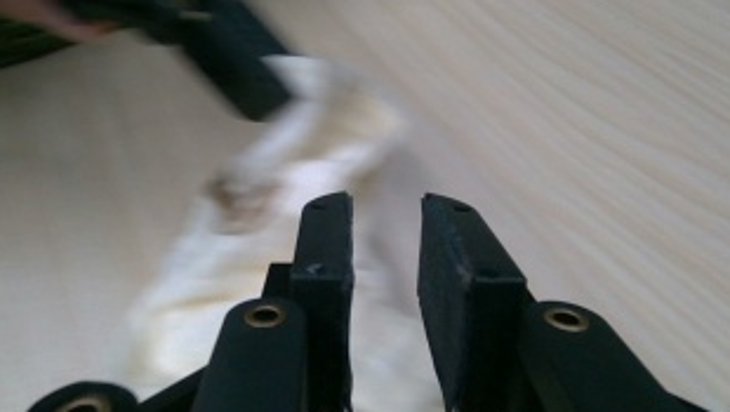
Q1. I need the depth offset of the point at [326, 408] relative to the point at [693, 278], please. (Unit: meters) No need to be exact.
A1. Estimated -0.12 m.

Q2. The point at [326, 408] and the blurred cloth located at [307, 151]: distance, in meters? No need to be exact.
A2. roughly 0.10 m

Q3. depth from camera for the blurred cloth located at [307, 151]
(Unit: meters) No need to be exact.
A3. 0.16 m, roughly.

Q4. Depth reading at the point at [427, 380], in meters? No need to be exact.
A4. 0.18 m from the camera.

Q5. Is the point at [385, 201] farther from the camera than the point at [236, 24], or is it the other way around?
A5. Farther: the point at [385, 201]

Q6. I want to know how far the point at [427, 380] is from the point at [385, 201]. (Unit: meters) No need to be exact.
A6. 0.08 m or so.

